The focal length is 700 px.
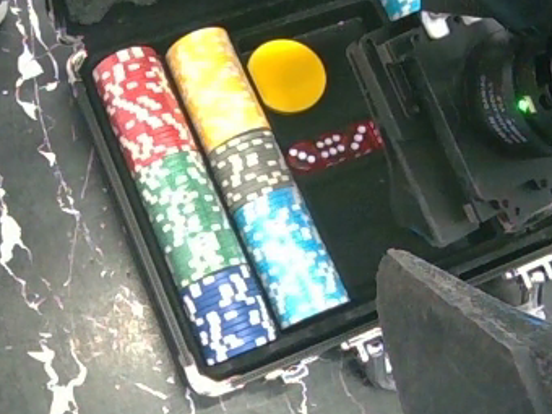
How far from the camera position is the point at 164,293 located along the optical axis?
360 millimetres

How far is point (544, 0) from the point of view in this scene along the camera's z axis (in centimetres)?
21.1

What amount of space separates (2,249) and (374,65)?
225mm

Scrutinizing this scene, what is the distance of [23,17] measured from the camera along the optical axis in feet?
1.392

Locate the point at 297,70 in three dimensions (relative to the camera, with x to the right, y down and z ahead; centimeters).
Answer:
(1.2, -8.5, 43.8)

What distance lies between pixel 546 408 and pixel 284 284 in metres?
0.281

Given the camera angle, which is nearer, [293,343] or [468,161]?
[468,161]

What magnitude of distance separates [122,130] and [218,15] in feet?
0.308

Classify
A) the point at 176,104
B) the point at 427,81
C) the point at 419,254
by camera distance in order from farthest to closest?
the point at 419,254 → the point at 176,104 → the point at 427,81

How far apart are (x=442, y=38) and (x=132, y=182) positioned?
0.173 m

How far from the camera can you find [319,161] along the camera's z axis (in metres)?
0.409

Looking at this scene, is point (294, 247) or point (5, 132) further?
point (5, 132)

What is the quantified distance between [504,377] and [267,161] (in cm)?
29.0

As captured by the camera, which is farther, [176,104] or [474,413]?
[176,104]

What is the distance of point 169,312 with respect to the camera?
0.359m

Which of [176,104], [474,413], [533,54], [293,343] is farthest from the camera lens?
[176,104]

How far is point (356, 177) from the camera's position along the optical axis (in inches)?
16.93

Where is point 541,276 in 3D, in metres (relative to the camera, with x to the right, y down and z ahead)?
(0.154, 0.041, 0.438)

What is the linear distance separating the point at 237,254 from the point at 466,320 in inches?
10.35

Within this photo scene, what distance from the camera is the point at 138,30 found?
394mm

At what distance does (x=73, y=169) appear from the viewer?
0.403 m

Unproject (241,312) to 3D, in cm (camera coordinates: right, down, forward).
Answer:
(-1.8, 5.2, 35.2)

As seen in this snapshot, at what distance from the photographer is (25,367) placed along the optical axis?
1.201ft
